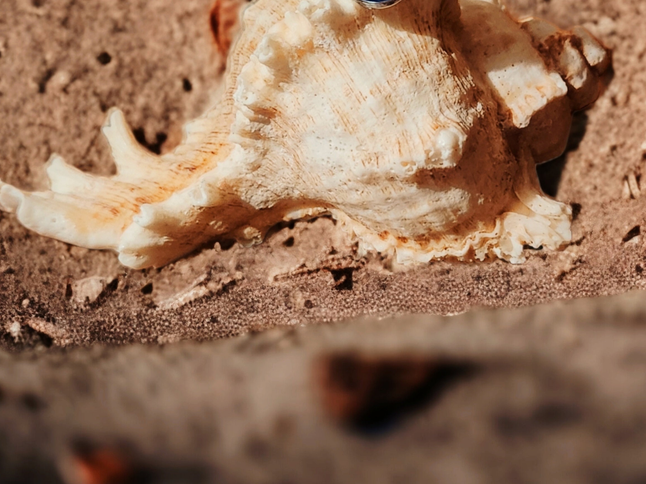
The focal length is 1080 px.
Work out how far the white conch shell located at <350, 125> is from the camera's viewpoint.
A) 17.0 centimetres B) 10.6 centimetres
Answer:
A
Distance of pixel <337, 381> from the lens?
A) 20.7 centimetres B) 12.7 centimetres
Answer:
B
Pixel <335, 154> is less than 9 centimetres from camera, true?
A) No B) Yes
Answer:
A
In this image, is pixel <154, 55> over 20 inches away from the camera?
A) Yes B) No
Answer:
B
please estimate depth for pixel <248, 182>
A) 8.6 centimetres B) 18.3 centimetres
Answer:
B
